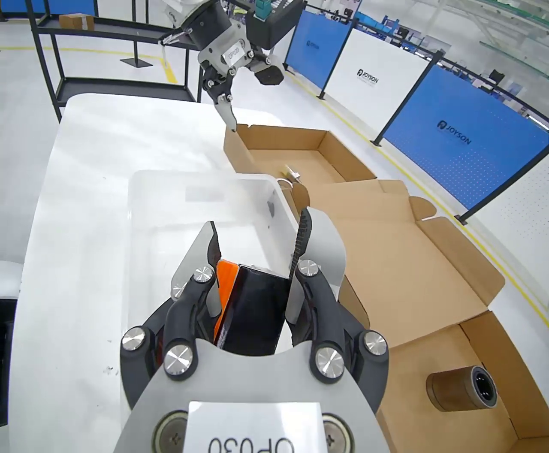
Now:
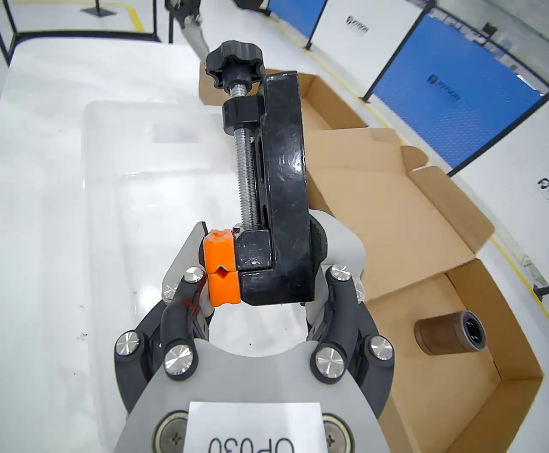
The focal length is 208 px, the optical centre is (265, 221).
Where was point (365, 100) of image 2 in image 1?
[376, 143]
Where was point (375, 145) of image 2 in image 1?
[383, 195]
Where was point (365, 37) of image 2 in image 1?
[375, 88]
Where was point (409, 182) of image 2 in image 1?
[417, 232]
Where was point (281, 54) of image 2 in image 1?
[296, 104]
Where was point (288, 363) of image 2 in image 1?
on the gripper
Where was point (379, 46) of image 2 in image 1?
[388, 95]
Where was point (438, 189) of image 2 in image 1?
[447, 239]
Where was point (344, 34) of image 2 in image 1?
[355, 85]
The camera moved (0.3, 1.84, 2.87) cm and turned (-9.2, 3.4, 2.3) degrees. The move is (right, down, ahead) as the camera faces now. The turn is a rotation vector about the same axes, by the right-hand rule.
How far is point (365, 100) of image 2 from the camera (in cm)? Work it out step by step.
Match in image 1: (376, 143)
Lens distortion: too large to triangulate
Depth ≈ 237.2 cm
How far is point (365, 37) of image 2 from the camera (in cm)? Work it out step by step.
Match in image 1: (375, 88)
Lens distortion: too large to triangulate
Depth ≈ 221.9 cm
